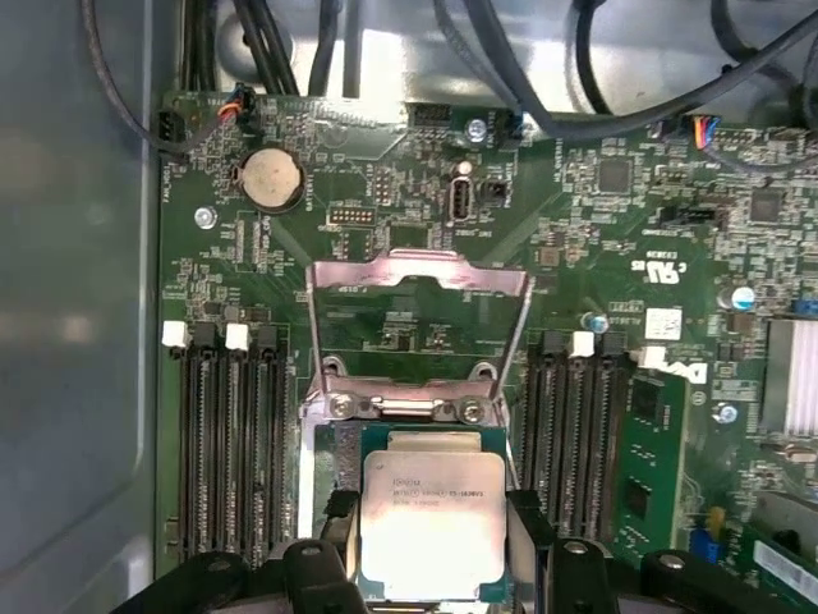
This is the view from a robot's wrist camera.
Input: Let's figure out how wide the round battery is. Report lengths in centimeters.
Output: roughly 2.3 centimetres
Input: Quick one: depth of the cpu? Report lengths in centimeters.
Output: roughly 14.9 centimetres
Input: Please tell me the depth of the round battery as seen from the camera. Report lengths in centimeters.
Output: roughly 17.3 centimetres
